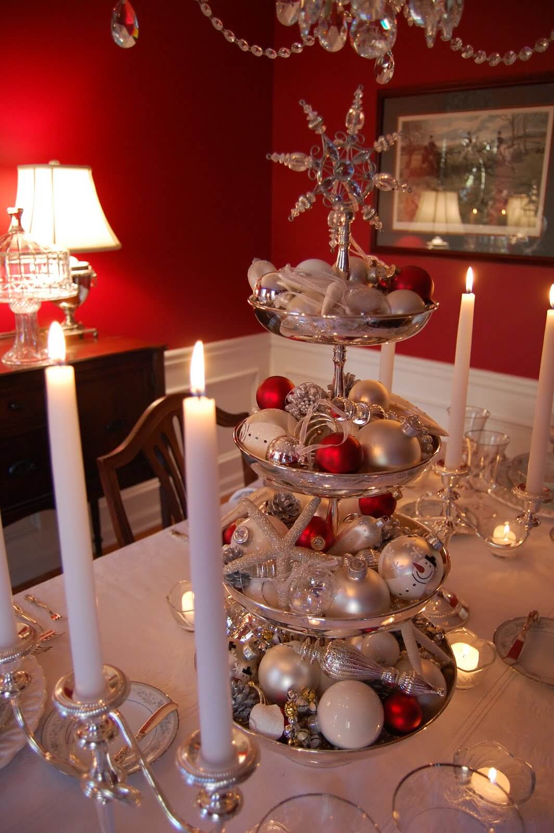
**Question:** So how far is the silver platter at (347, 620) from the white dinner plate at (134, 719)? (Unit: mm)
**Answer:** 368 mm

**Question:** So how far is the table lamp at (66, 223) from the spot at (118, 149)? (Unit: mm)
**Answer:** 631 mm

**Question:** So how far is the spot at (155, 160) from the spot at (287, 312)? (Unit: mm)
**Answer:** 2233 mm

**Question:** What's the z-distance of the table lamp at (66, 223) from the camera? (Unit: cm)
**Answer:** 254.2 cm

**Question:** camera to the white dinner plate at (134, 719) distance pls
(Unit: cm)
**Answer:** 129.1 cm

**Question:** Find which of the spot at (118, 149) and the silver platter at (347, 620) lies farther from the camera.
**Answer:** the spot at (118, 149)

